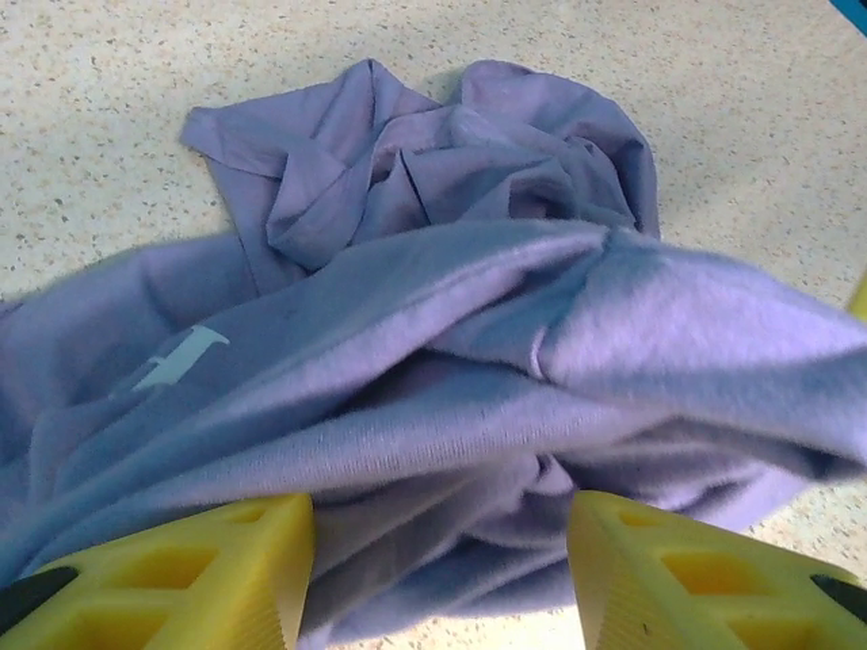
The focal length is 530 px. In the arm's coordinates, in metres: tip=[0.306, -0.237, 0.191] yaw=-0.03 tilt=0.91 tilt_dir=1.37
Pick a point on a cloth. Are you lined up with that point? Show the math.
Cloth: pixel (443, 332)
Spot straight below the gripper: (429, 521)
Offset right in the picture ≈ -0.001 m
Offset up in the picture ≈ 0.032 m
Picture right, in the arm's axes = (cos(yaw), sin(yaw)) = (cos(-0.03), sin(-0.03)) = (1.000, -0.030)
Picture up, in the arm's axes = (-sin(yaw), cos(yaw)) = (0.030, 1.000)
Move = offset right × picture right + offset up × picture up = -0.001 × (1.000, -0.030) + 0.032 × (0.030, 1.000) = (0.000, 0.032) m
Goal = tip + move = (0.306, -0.237) + (0.000, 0.032) = (0.306, -0.205) m
Distance to move = √(0.000² + 0.032²) = 0.032 m
Lined up (within 0.02 m)? 0.032 ≥ 0.02, so no
